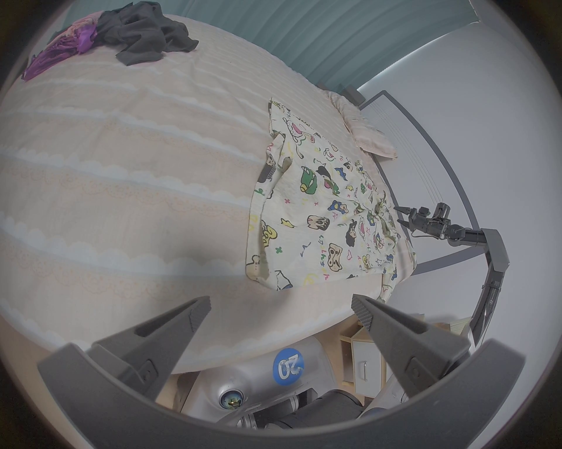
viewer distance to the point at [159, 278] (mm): 95
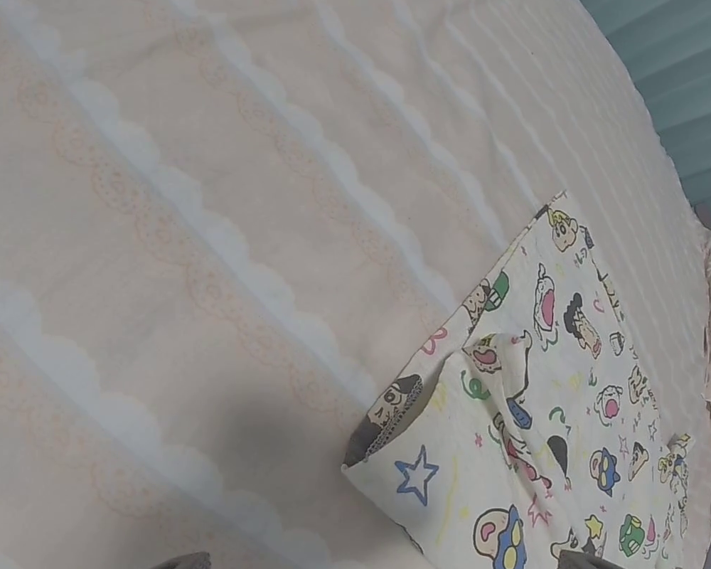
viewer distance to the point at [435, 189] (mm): 232
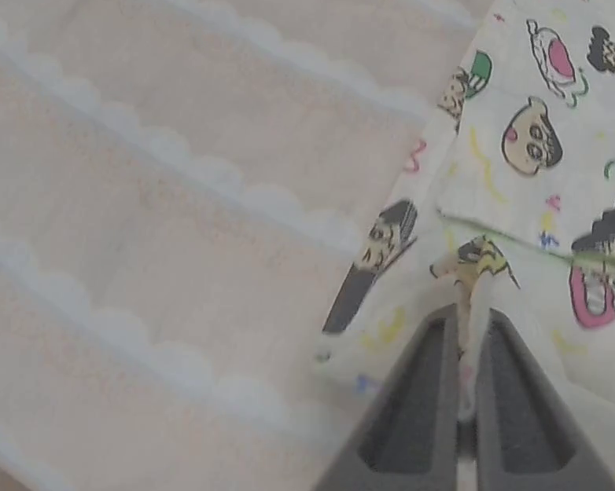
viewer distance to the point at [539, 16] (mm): 211
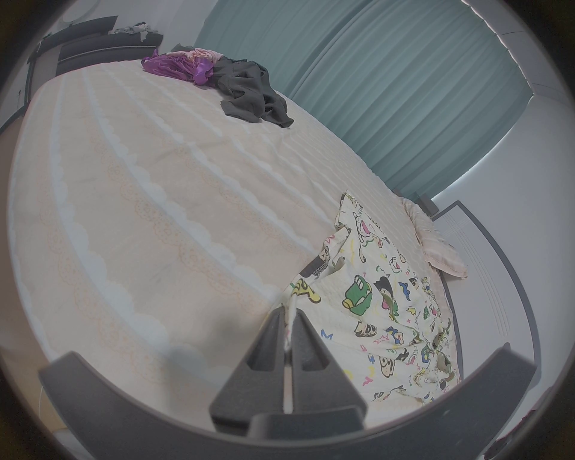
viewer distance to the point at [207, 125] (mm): 214
